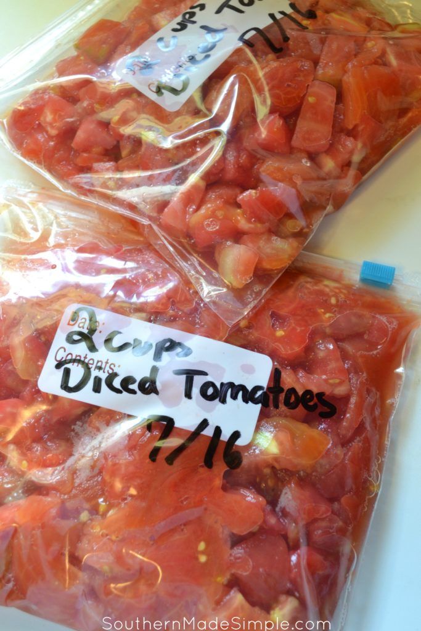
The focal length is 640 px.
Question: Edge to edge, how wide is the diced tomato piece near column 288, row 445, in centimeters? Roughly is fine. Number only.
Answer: 2

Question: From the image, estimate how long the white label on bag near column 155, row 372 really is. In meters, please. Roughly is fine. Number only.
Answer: 0.08

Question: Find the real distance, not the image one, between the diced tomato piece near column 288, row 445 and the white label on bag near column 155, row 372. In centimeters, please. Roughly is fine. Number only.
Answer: 6

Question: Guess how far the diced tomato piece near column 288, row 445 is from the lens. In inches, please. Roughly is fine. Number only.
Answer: 9

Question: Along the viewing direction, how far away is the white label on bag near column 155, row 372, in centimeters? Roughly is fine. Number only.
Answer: 24

